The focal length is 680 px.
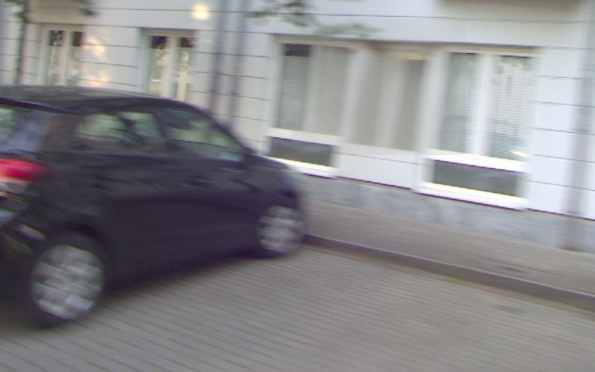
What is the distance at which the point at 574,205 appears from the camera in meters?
7.90

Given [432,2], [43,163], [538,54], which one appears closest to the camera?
[43,163]

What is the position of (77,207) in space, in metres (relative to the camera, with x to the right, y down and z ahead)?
(-1.37, 0.12, 4.42)

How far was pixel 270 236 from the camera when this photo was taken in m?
6.49

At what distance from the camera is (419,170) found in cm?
926

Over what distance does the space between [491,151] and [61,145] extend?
19.8 feet

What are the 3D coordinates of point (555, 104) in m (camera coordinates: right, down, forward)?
(3.19, -0.97, 8.17)

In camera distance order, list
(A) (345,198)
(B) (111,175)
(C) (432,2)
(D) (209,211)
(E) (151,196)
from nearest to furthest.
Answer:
(B) (111,175) → (E) (151,196) → (D) (209,211) → (C) (432,2) → (A) (345,198)

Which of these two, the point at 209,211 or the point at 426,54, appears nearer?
the point at 209,211

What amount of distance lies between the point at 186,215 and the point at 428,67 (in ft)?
16.1

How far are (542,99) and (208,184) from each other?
15.5ft

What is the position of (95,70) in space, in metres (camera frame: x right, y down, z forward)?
(-3.77, -2.08, 12.99)

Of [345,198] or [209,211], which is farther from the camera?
[345,198]

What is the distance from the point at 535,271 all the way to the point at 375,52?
13.6 ft

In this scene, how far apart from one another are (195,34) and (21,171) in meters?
7.90

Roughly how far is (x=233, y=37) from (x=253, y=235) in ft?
18.1

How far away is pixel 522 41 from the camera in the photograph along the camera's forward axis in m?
8.38

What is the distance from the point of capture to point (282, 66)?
35.5 ft

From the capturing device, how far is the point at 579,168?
7.84 metres

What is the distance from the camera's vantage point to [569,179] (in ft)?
26.6

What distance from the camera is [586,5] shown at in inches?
312

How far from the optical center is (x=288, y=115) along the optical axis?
424 inches
